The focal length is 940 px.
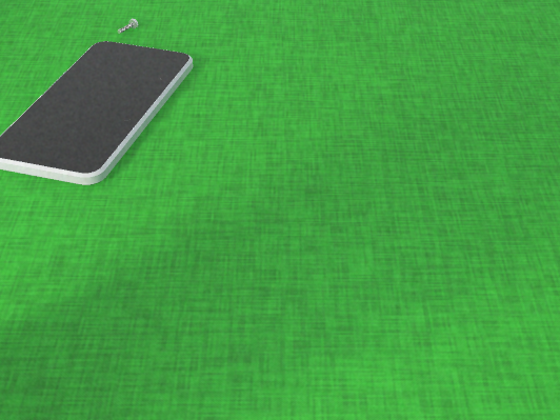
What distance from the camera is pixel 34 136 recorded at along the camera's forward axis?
0.557 metres

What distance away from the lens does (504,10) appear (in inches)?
28.21

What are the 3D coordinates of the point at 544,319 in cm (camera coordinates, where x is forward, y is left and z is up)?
(44.6, -12.6, -5.2)

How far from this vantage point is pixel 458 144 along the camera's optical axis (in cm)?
56.6

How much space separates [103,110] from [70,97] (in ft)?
0.090

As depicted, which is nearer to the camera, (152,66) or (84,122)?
(84,122)

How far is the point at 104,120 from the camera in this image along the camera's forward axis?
0.571 metres

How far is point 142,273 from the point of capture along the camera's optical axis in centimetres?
47.3

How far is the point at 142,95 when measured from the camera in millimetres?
595

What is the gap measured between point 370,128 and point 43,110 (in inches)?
7.88

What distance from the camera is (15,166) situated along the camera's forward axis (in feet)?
1.764

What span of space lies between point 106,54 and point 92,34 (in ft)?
0.164

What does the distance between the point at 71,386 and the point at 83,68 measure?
0.271 m

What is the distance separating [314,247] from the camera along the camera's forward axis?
48.8cm

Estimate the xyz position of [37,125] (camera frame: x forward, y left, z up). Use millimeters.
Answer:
(567, 144, 50)

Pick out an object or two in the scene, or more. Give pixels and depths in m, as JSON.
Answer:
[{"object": "phone", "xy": [91, 114], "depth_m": 0.577}]
